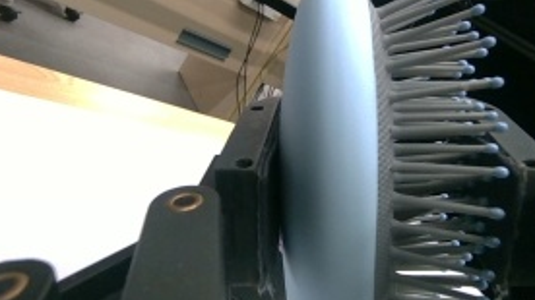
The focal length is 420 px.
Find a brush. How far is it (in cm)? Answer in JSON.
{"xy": [388, 128], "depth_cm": 8.4}
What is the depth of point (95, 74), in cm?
169.2
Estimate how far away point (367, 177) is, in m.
0.072
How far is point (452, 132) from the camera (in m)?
0.087
